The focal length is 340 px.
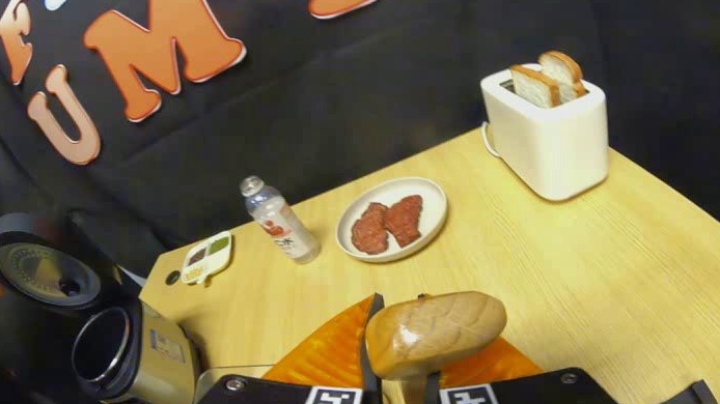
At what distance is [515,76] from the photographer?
1.456 ft

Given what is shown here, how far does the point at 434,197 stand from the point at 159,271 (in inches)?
33.91

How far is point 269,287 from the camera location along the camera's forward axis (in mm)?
616

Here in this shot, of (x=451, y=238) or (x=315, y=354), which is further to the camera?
(x=451, y=238)

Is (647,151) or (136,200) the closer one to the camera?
(647,151)

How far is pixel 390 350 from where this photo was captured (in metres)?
0.086

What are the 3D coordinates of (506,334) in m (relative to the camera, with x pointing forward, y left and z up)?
(0.338, -0.164, -0.184)

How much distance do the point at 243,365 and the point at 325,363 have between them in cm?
49.3

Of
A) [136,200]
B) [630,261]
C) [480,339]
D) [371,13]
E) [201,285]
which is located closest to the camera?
[480,339]

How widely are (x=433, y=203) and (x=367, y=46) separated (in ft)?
1.315

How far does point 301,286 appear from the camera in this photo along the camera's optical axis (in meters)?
0.579

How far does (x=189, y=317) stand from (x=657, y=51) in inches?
48.43

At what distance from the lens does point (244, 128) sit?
0.748m

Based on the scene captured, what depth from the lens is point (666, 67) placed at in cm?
42.9

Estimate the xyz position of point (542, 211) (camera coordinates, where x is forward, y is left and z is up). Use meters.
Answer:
(0.452, -0.273, -0.026)

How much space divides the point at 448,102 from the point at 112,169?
0.991 metres

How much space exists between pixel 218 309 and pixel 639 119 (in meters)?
1.104

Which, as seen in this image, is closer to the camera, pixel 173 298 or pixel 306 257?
pixel 306 257

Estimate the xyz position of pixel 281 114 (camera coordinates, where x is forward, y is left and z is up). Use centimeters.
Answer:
(73.1, 18.5, 22.3)

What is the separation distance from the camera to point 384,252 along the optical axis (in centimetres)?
54.7

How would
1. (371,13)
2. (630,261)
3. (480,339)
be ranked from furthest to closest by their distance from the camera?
1. (371,13)
2. (630,261)
3. (480,339)

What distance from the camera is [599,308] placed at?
11.55 inches

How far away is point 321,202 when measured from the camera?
2.583 ft
